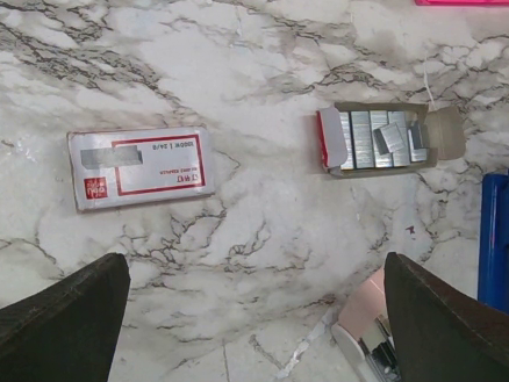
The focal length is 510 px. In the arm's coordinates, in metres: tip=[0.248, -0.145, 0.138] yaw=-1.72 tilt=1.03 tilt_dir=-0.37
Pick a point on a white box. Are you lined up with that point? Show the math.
White box: at (136, 166)
Where the gripper would land, going straight down: (183, 262)
Gap right in the picture ≈ -0.027 m
Gap up in the picture ≈ 0.046 m
Picture right, in the arm's axes = (cos(yaw), sin(yaw)) = (cos(-1.72), sin(-1.72)) = (-0.149, -0.989)
Picture up, in the arm's axes = (-sin(yaw), cos(yaw)) = (0.989, -0.149)
Move = gap right · picture right + gap up · picture up = -0.027 · (-0.149, -0.989) + 0.046 · (0.989, -0.149) = (0.050, 0.020) m
New position = tip + move = (0.248, -0.145) + (0.050, 0.020) = (0.298, -0.125) m
Distance to move = √(0.050² + 0.020²) = 0.054 m
Lined up (within 0.02 m)? 0.054 ≥ 0.02, so no
